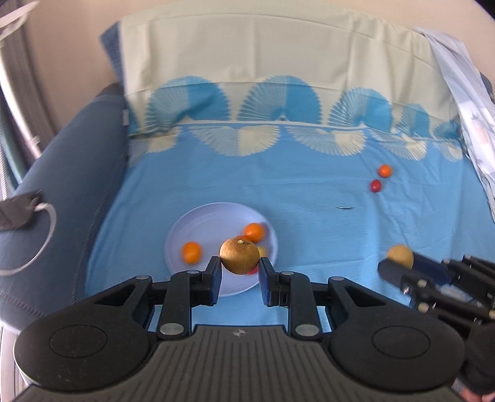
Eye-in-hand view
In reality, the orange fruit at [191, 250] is 3.5 centimetres wide.
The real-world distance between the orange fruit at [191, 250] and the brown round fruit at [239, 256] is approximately 26.1 centimetres.
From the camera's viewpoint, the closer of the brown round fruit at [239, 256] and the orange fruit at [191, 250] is the brown round fruit.
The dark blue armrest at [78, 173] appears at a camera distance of 38.2 centimetres.
